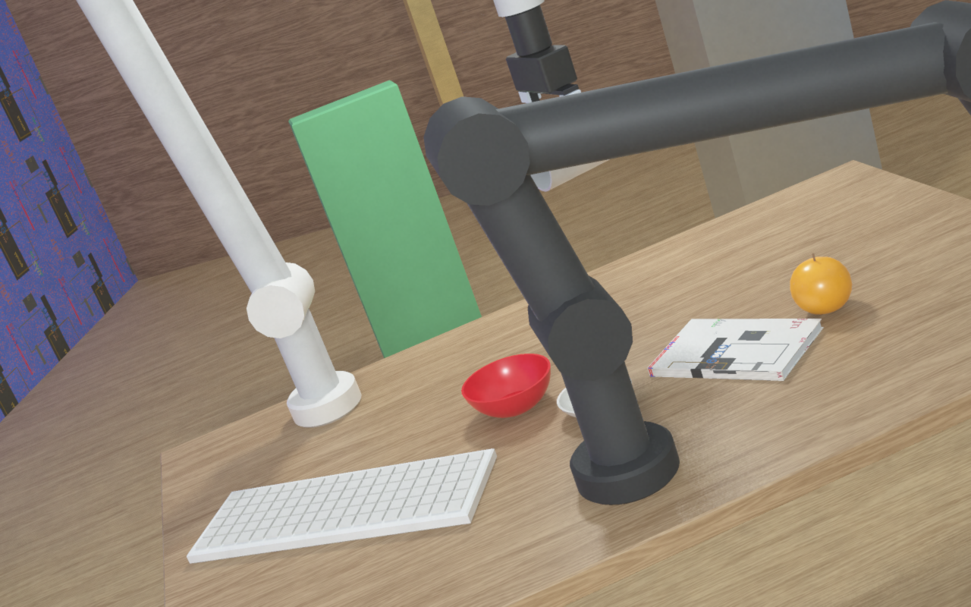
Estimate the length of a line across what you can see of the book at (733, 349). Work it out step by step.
Physical size ≈ 17.7 cm
Endpoints: (664, 349), (806, 349)
Apparent size = 806 - 664 = 142 px
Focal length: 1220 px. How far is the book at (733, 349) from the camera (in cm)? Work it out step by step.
Distance from the camera = focal length · physical size / apparent size = 1220 · 17.7 / 142 = 152.1 cm
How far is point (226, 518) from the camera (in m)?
1.471
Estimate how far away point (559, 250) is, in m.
1.167
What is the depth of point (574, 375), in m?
1.190
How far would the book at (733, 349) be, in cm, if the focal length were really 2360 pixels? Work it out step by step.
Distance from the camera = focal length · physical size / apparent size = 2360 · 17.7 / 142 = 294.2 cm
